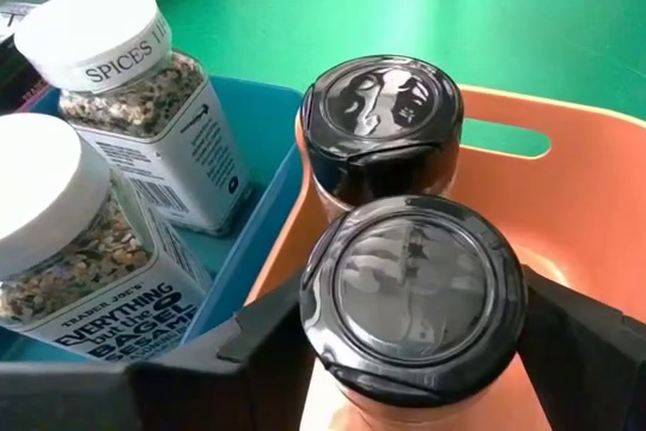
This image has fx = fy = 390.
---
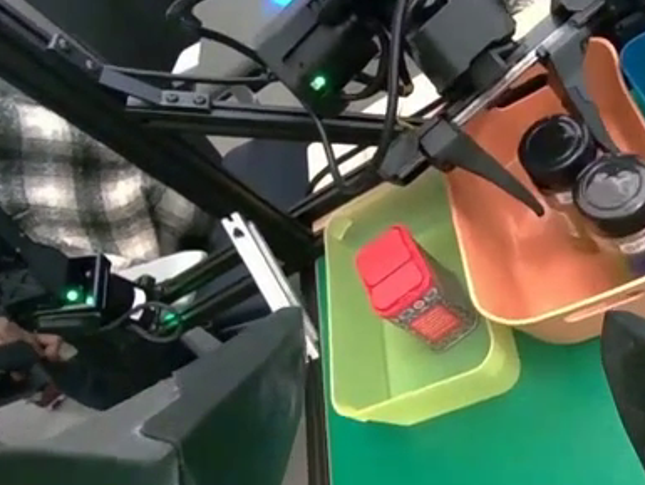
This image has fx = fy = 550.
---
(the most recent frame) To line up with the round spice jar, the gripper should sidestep right.
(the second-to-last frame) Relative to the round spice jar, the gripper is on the right.
